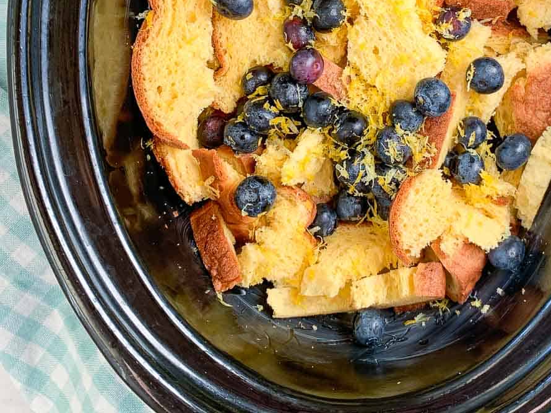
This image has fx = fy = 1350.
Q: what is distance between the brioche bread chunk seen at column 176, row 47 and the bread crust seen at column 215, row 246
A: 7.9 cm.
Q: Depth reading at the brioche bread chunk seen at column 176, row 47?
A: 51.5 cm.
Q: Please tell me how long the bread crust seen at column 215, row 246 is.
A: 3.4 cm.
